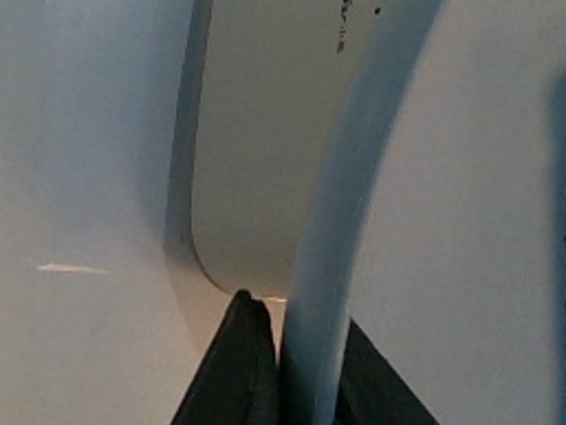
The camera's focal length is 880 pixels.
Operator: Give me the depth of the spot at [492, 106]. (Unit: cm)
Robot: The depth is 12.4 cm.
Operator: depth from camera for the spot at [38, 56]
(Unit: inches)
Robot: The spot at [38, 56] sits about 17.0 in away.
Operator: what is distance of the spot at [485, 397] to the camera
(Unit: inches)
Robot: 5.1 in.
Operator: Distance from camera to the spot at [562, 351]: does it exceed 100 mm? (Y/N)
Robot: Y
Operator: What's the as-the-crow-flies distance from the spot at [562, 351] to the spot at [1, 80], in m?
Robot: They're about 0.342 m apart.
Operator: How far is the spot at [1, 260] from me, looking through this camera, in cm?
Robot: Its depth is about 41.7 cm.
